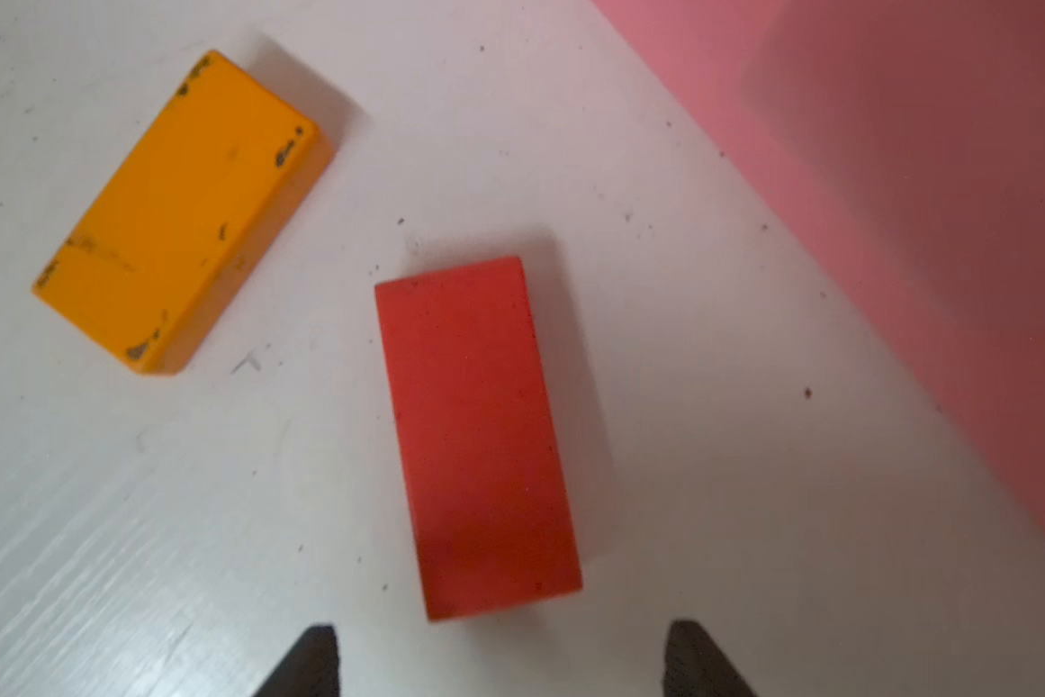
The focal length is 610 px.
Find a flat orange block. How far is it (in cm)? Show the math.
Pixel: (183, 211)
Edges: (96, 342), (277, 96)
Apparent span = √((277 − 96)² + (342 − 96)²) = 305 px
Physical span ≈ 5.8 cm
Depth = focal length × physical span / apparent span = 610 × 5.8 / 305 = 11.6 cm
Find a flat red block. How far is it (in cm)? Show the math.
Pixel: (477, 437)
Edges: (399, 452), (555, 425)
Apparent span = √((555 − 399)² + (452 − 425)²) = 158 px
Physical span ≈ 3.0 cm
Depth = focal length × physical span / apparent span = 610 × 3.0 / 158 = 11.6 cm
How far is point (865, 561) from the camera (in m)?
0.130
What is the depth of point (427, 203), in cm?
13.6
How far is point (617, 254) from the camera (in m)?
0.135
